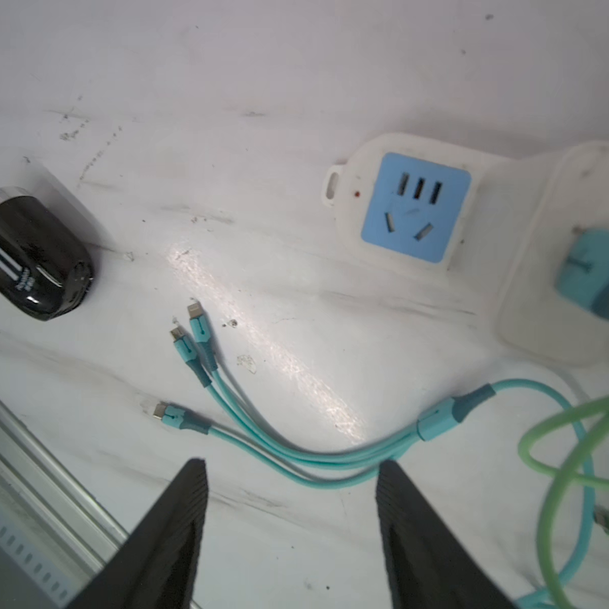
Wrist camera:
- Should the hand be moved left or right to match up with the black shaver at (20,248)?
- left
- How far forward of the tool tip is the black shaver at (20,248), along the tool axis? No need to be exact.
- 11cm
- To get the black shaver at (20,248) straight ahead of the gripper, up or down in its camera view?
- up
